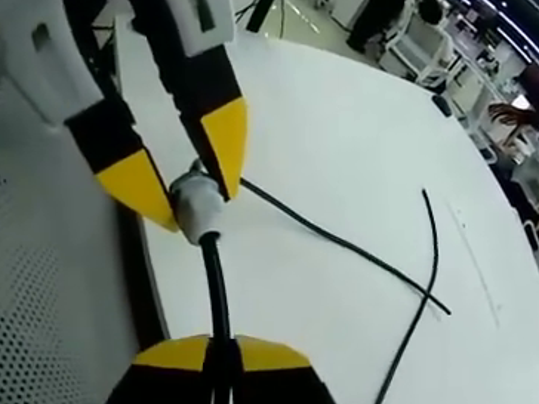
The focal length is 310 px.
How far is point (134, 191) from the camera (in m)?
0.112
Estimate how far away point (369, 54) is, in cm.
318.4
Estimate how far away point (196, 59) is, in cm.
10.3
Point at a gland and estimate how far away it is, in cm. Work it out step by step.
Position in the image: (194, 202)
Edge pixels: (176, 218), (218, 187)
Size in the image = √((218 - 176)² + (218 - 187)²) = 52 px
Actual size ≈ 2.1 cm
Distance from the camera = focal length × actual size / size in the image = 310 × 2.1 / 52 = 12.5 cm
